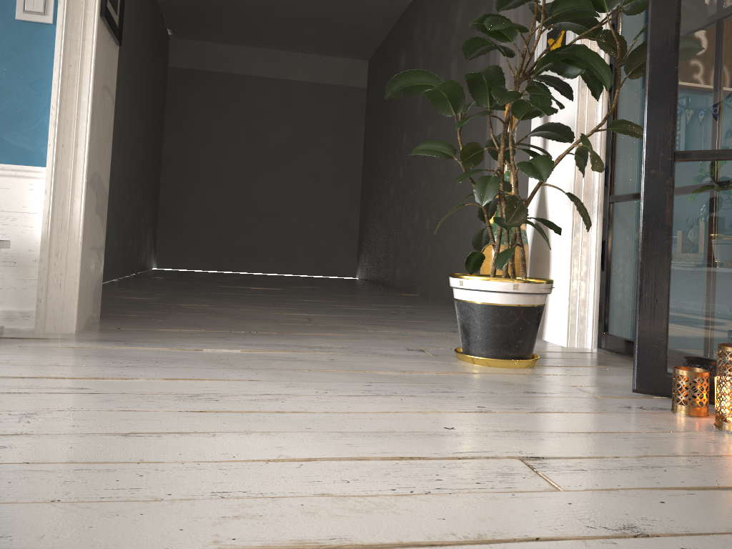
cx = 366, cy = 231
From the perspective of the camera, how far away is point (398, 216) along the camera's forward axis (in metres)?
6.57

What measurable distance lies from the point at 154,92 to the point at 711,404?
671 cm

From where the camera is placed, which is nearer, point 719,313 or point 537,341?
point 719,313

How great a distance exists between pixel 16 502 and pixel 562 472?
827 millimetres

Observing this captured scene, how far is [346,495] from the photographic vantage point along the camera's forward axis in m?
0.91

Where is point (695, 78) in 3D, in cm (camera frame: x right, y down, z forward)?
(89, -41, 170)

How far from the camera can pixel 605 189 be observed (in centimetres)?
272

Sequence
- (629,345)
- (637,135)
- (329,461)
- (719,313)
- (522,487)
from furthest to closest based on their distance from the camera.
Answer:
(629,345), (637,135), (719,313), (329,461), (522,487)

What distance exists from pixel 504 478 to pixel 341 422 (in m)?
0.39

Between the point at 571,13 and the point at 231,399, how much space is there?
168 centimetres

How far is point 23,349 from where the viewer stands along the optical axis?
1922 mm

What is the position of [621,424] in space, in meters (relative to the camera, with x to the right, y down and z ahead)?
(0.57, 0.43, 1.41)

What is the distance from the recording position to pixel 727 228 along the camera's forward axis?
5.38ft

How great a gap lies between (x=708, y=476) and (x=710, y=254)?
2.44ft

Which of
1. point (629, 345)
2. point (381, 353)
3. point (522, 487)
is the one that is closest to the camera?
point (522, 487)

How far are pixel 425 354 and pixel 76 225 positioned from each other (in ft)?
4.44

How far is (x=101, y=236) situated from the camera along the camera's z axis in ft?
8.66

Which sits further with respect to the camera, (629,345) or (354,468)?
(629,345)

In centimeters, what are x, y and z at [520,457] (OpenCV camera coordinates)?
(28, 41, 113)

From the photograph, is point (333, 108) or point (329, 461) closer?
point (329, 461)

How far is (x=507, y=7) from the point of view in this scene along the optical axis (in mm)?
2436

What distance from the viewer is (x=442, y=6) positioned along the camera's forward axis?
552cm

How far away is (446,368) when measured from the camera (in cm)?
200
